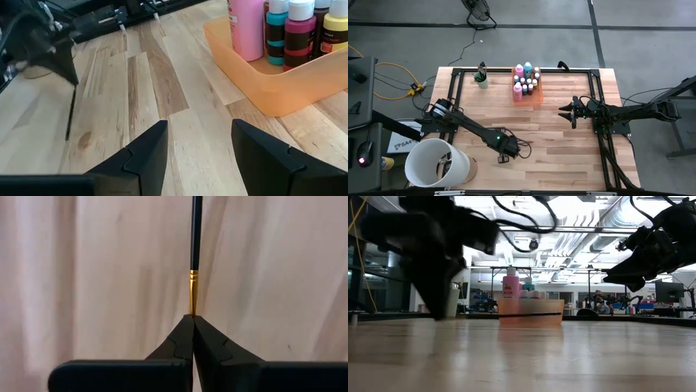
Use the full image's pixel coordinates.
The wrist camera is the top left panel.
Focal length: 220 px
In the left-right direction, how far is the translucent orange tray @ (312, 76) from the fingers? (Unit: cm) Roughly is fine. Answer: right: 12
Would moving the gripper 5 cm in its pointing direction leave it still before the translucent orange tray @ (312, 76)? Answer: yes
